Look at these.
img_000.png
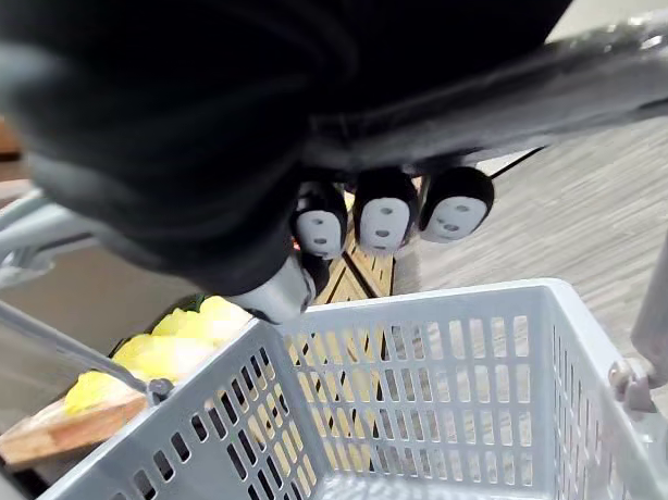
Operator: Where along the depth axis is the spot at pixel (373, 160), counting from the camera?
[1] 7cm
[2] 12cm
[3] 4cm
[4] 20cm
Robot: [1] 7cm
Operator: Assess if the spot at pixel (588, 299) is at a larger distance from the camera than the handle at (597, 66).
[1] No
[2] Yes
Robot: [2] Yes
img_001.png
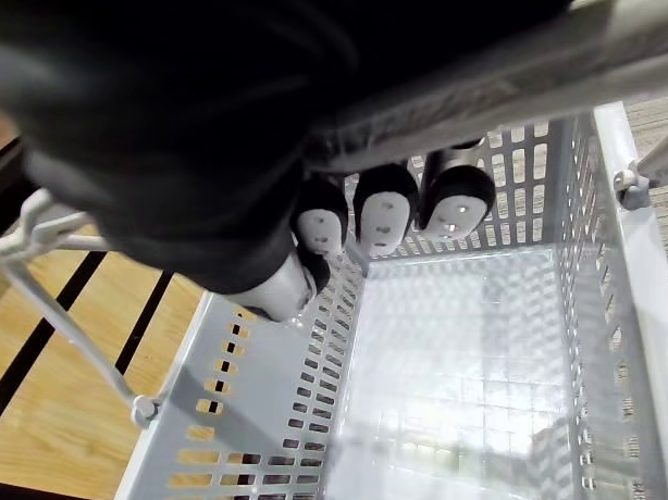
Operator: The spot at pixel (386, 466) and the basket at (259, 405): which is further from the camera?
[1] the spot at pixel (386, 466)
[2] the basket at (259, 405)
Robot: [1] the spot at pixel (386, 466)
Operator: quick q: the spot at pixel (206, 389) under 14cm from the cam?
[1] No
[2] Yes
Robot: [1] No
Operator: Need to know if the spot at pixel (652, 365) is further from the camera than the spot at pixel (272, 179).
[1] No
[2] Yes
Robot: [2] Yes
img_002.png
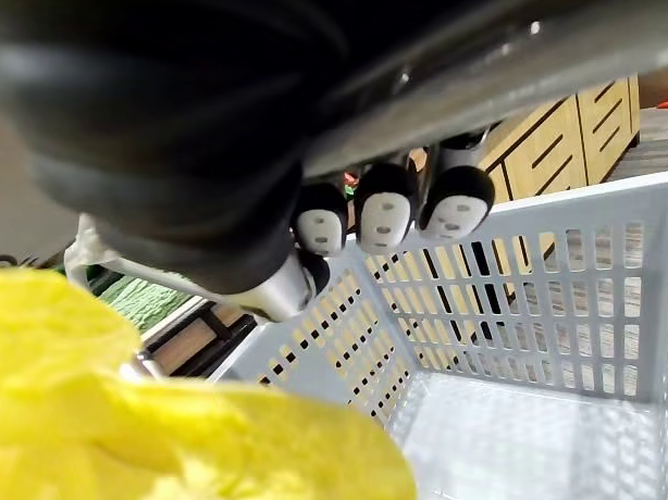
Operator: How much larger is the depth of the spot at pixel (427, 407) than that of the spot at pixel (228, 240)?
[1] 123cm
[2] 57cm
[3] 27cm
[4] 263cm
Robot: [3] 27cm
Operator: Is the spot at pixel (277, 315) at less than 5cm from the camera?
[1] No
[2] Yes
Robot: [1] No
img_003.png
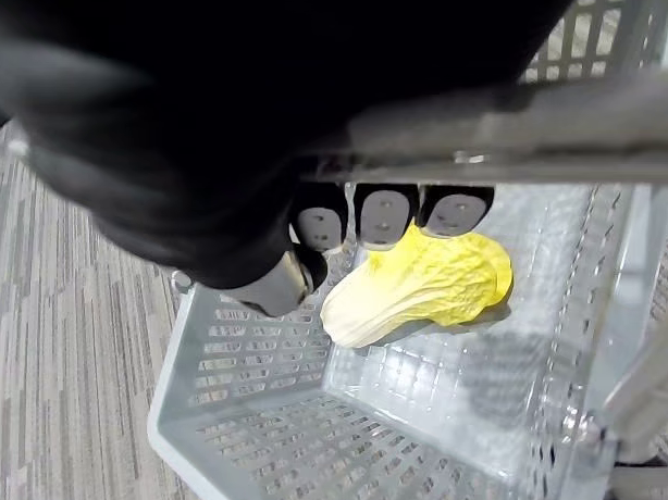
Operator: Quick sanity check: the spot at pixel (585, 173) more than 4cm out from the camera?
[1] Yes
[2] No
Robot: [1] Yes
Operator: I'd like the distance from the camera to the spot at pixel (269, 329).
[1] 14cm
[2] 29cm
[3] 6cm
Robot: [2] 29cm
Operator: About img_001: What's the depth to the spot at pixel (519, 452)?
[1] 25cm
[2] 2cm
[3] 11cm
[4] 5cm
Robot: [1] 25cm
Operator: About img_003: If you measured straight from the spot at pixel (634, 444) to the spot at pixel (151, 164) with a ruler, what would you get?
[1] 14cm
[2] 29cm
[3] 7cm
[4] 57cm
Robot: [1] 14cm
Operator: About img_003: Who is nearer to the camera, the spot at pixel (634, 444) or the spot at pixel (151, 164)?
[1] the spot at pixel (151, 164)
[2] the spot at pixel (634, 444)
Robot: [1] the spot at pixel (151, 164)
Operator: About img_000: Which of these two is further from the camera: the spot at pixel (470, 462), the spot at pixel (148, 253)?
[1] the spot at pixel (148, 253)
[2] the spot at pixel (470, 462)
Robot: [2] the spot at pixel (470, 462)
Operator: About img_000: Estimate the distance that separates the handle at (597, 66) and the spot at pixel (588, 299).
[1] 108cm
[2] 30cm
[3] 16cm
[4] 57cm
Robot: [1] 108cm
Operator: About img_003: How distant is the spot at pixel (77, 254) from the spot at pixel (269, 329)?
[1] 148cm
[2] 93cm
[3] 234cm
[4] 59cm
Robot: [2] 93cm
